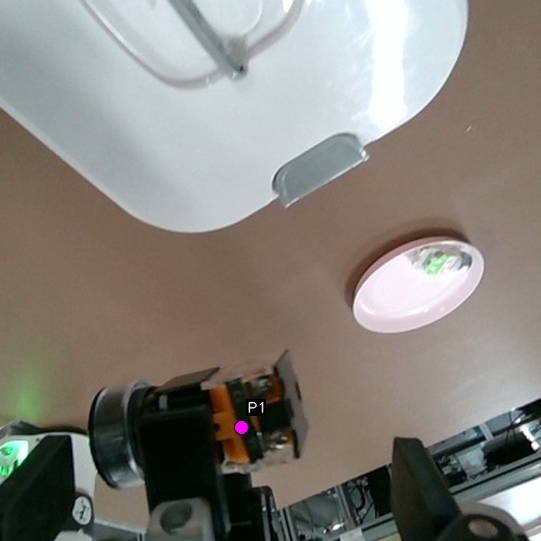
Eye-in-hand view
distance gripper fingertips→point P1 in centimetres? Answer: 4.7 cm, roughly.
